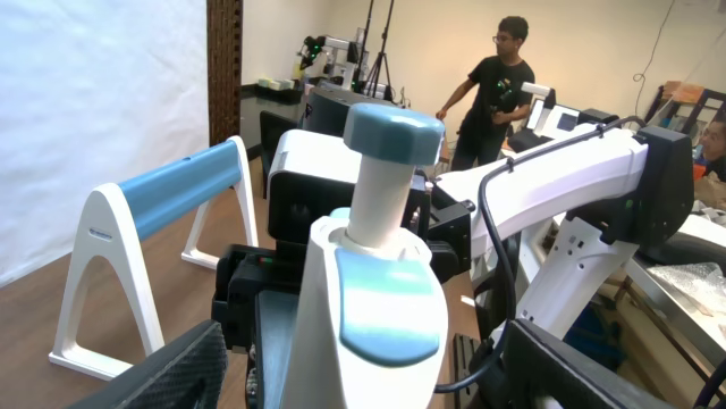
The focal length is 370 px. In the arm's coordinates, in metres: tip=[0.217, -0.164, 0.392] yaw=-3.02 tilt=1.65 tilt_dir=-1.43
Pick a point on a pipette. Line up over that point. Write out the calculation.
Pipette: pixel (374, 283)
Going straight down, the gripper lands at: (356, 342)
Offset right in the image ≈ -0.002 m
Offset up in the image ≈ -0.014 m (measured parallel to the ground, though from here the point appears above the landing spot)
Image right, in the arm's axes = (cos(yaw), sin(yaw)) = (cos(-3.02), sin(-3.02)) = (-0.993, -0.121)
Image up, in the arm's axes = (-sin(yaw), cos(yaw)) = (0.121, -0.993)
Move = offset right × image right + offset up × image up = -0.002 × (-0.993, -0.121) + (-0.014) × (0.121, -0.993) = (0.000, 0.014) m
Target = tip + move = (0.217, -0.164) + (0.000, 0.014) = (0.217, -0.150) m
Length of the move = √(0.000² + 0.014²) = 0.014 m
Lined up before moving (within 0.02 m)? 0.014 < 0.02, so yes
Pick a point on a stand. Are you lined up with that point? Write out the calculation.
Stand: pixel (159, 216)
Going straight down, the gripper lands at: (356, 342)
Offset right in the image ≈ -0.234 m
Offset up in the image ≈ 0.326 m
Image right, in the arm's axes = (cos(yaw), sin(yaw)) = (cos(-3.02), sin(-3.02)) = (-0.993, -0.121)
Image up, in the arm's axes = (-sin(yaw), cos(yaw)) = (0.121, -0.993)
Move = offset right × image right + offset up × image up = -0.234 × (-0.993, -0.121) + 0.326 × (0.121, -0.993) = (0.272, -0.295) m
Target = tip + move = (0.217, -0.164) + (0.272, -0.295) = (0.489, -0.459) m
Length of the move = √(0.272² + (-0.295)²) = 0.401 m
Lined up (within 0.02 m)? 0.401 ≥ 0.02, so no
